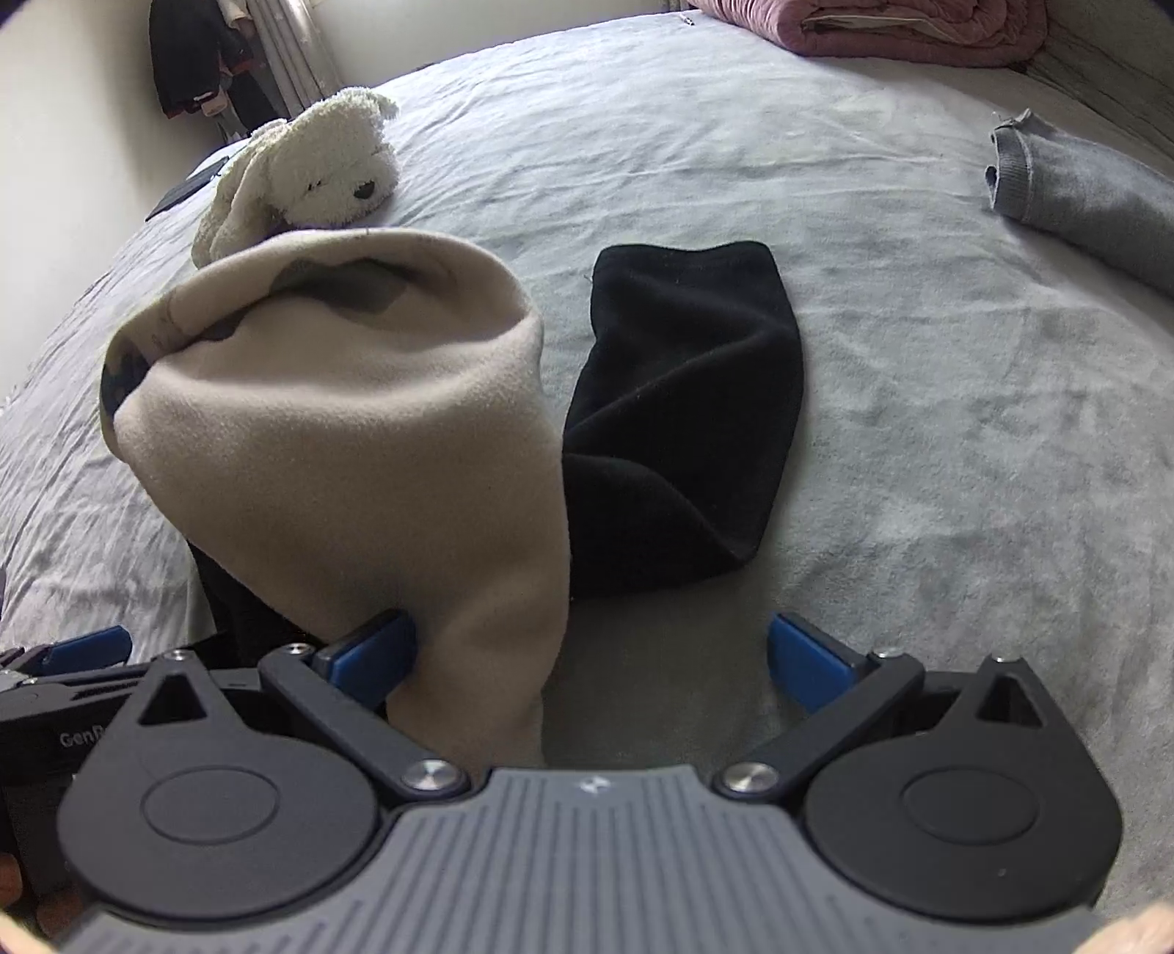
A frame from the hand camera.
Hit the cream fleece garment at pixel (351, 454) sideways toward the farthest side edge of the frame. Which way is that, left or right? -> right
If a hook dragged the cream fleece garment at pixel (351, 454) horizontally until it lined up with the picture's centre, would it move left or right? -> right
